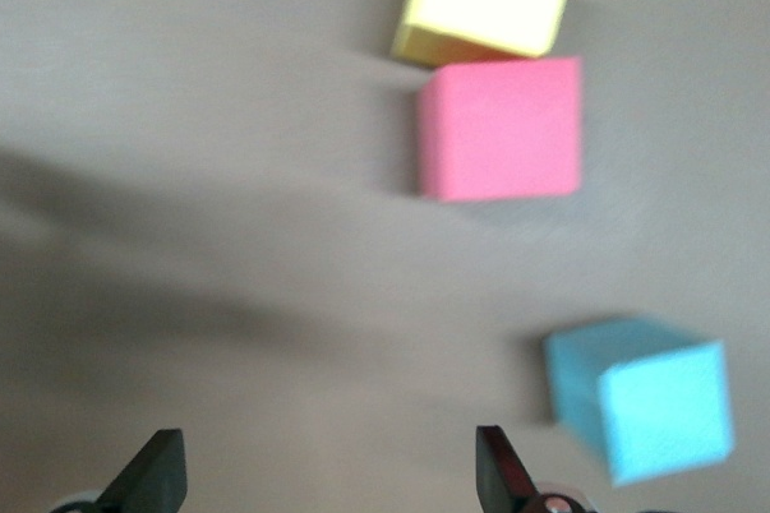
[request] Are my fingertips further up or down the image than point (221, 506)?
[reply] The fingertips are further up in the image.
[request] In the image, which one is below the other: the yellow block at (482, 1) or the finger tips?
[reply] The finger tips appear below the yellow block at (482, 1) in the image.
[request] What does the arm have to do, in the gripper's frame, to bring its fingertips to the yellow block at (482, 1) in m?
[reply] 0.064 metres to the right, 0.165 metres up and 0.074 metres forward in the gripper frame.
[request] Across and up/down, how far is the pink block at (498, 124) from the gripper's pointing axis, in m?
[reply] Aligning the claw with the pink block at (498, 124) in the end effector's frame takes 0.072 metres to the right and 0.111 metres up.
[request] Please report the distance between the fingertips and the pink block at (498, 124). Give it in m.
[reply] roughly 0.150 metres
